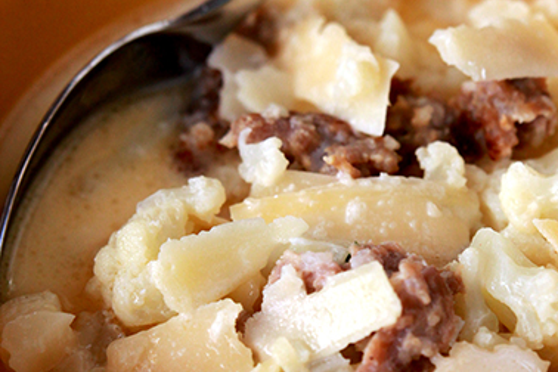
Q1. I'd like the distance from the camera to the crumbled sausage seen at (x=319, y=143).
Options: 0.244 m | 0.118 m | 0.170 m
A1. 0.244 m

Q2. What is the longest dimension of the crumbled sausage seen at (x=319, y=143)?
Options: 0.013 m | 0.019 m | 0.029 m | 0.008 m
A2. 0.029 m

